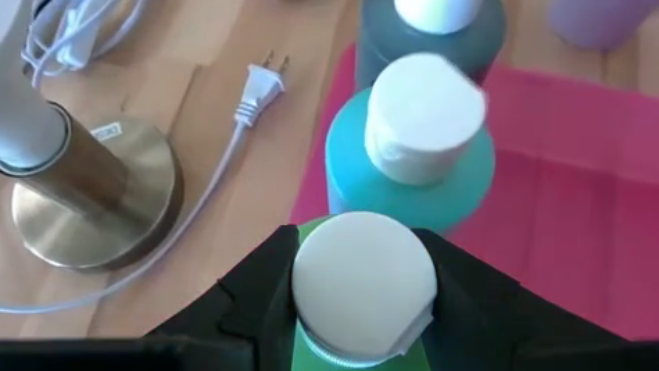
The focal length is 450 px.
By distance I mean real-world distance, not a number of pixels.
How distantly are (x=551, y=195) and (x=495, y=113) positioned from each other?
61mm

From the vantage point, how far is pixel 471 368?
7.4 cm

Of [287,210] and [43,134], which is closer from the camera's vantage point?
[43,134]

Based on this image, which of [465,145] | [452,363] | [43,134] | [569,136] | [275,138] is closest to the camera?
[452,363]

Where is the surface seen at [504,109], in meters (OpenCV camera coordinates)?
(0.096, -0.042, 0.249)

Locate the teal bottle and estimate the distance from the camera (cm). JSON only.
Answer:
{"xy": [415, 142], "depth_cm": 10.2}

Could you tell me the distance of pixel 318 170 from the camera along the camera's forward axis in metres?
0.247

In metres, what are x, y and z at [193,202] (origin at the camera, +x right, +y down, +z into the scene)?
(-0.083, 0.010, 0.271)

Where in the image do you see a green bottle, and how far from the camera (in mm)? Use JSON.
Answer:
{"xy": [361, 289], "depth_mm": 82}

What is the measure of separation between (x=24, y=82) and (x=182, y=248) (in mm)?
124

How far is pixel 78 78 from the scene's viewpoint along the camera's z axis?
30.3cm

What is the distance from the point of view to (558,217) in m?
0.265

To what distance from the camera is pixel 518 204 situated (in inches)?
10.54

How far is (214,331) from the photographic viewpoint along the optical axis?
2.38 inches

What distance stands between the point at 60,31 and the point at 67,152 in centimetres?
14.1

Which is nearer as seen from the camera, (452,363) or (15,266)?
(452,363)

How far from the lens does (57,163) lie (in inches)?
7.85

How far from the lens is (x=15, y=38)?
0.127m
